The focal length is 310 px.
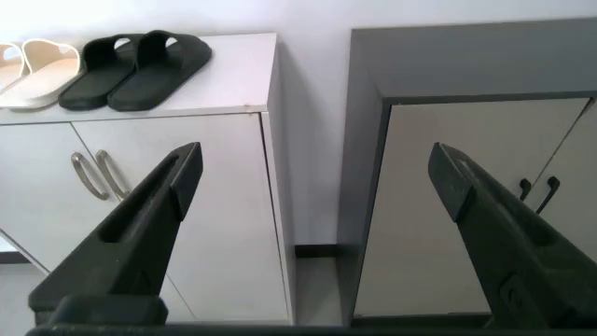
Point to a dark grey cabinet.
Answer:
(466, 64)

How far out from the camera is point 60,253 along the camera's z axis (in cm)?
50.7
